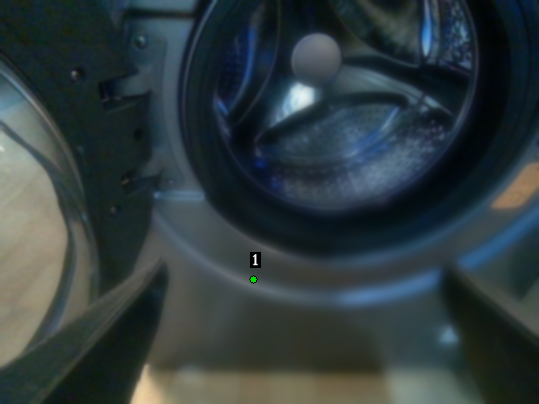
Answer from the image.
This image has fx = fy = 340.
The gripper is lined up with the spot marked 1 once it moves 3.1 centimetres to the left and 24.9 centimetres down.
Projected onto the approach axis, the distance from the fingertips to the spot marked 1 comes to 27.1 centimetres.
